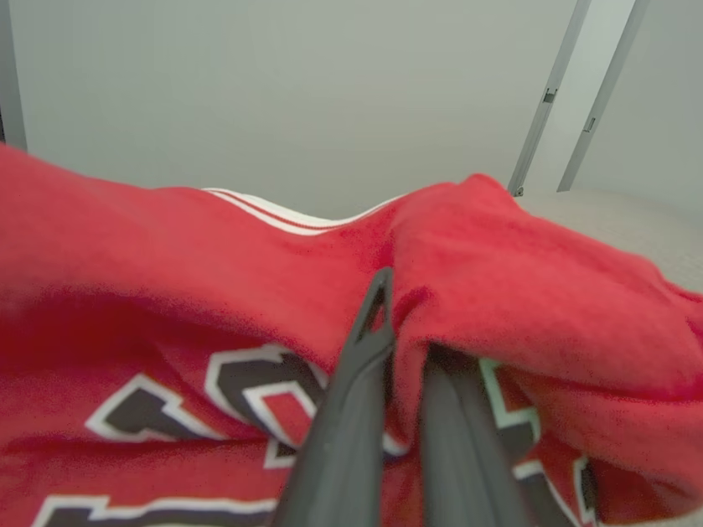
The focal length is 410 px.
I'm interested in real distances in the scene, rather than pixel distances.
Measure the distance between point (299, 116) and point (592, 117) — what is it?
2.559ft

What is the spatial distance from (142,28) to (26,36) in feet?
0.355

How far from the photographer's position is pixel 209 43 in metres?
0.523

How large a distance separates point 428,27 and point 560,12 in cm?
42.6

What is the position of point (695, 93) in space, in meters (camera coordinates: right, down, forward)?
(0.724, -0.361, 0.756)

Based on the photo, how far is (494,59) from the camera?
2.718ft

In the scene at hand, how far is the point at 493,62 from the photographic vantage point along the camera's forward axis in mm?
828

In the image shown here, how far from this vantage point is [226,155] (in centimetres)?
61.2

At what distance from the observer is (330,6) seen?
0.583 meters

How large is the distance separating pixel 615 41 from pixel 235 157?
91.4cm

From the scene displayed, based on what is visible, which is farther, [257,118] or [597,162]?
[597,162]

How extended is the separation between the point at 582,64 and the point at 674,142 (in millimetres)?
312

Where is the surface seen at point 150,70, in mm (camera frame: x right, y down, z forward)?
(-233, -225, 504)

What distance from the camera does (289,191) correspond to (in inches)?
27.86

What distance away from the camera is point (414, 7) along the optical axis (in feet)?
2.161

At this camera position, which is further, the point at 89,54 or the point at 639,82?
the point at 639,82

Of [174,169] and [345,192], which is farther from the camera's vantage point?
[345,192]

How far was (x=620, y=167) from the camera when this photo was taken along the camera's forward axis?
0.930 metres

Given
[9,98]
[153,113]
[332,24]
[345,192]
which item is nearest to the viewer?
[9,98]

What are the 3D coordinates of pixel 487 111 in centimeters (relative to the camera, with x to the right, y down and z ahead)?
(31.1, -35.1, 90.3)

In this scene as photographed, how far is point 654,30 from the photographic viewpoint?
2.625 feet

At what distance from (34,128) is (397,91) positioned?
52.0 cm

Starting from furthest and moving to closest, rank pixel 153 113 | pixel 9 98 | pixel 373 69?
pixel 373 69, pixel 153 113, pixel 9 98
